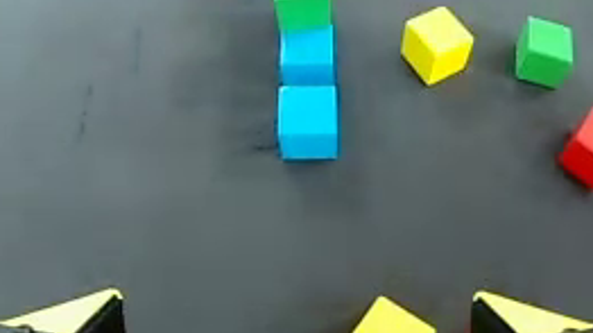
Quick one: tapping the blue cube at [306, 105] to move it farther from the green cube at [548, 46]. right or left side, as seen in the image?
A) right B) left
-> A
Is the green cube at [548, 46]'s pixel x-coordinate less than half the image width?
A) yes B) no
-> B
